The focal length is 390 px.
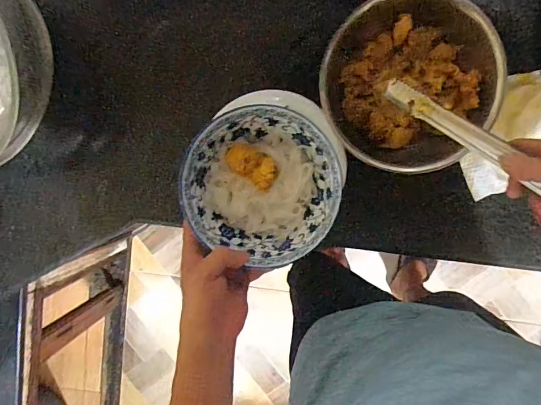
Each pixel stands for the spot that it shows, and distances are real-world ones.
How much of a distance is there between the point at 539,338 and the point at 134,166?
4.249ft

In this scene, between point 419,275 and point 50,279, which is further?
point 419,275

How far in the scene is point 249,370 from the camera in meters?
1.315

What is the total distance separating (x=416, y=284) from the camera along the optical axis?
114.1 cm

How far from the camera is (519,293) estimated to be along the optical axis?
1.205m

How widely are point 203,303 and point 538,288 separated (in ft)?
3.981

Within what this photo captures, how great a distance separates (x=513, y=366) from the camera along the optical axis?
0.290m

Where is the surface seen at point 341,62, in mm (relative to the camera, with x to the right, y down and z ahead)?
(98, -192, 539)

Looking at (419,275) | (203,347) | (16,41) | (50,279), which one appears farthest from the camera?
(419,275)

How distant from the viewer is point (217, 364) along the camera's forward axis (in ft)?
1.294

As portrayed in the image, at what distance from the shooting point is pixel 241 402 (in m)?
1.295

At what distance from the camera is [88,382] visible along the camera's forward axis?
1353mm

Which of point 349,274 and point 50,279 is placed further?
point 50,279

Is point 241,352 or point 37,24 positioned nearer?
point 37,24

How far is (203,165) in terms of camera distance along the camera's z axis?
0.448 metres

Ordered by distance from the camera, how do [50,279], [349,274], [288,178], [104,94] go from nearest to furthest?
[288,178], [349,274], [104,94], [50,279]

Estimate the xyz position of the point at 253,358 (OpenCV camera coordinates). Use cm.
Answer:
(-5.6, 52.5, 132.2)

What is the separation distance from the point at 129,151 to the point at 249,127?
454mm

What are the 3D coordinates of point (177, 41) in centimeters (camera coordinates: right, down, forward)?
(-16.9, -29.2, 71.9)

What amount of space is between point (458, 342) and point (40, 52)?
1.981ft

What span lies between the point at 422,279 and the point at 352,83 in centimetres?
79.3

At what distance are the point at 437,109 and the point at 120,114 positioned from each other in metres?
0.595

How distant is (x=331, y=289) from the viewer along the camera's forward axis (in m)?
0.626
